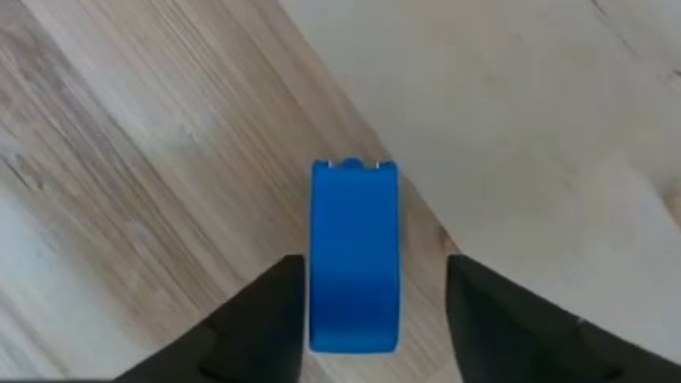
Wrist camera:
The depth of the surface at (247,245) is 119 millimeters.
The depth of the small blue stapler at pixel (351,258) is 98 millimeters.
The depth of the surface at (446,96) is 113 millimeters.
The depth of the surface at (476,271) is 97 millimeters.
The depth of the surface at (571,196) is 118 millimeters.
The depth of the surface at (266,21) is 110 millimeters.
